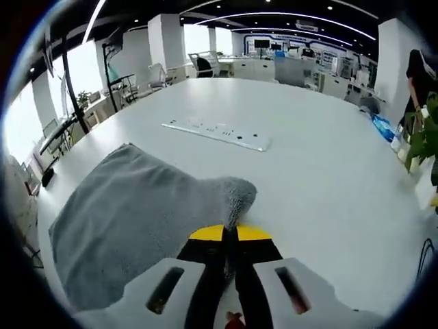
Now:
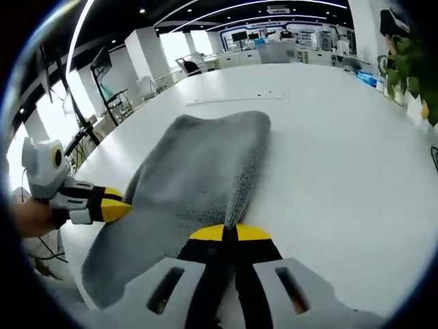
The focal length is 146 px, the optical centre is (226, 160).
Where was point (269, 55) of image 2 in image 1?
[285, 70]
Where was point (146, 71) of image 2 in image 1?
[161, 58]
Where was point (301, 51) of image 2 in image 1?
[318, 73]
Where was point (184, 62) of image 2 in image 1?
[198, 58]
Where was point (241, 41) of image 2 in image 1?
[263, 49]
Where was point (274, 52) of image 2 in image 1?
[290, 69]
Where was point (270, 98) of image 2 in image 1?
[250, 148]
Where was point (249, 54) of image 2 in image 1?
[265, 64]
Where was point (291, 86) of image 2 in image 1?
[289, 128]
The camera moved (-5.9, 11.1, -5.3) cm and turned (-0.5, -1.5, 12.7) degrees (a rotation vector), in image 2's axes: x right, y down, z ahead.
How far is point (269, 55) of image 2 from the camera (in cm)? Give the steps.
In image 1: (285, 70)
Lens distortion: too large to triangulate
Depth ~ 167.8 cm
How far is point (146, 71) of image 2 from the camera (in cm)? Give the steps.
In image 1: (161, 58)
Lens distortion: too large to triangulate
Depth ~ 321.7 cm
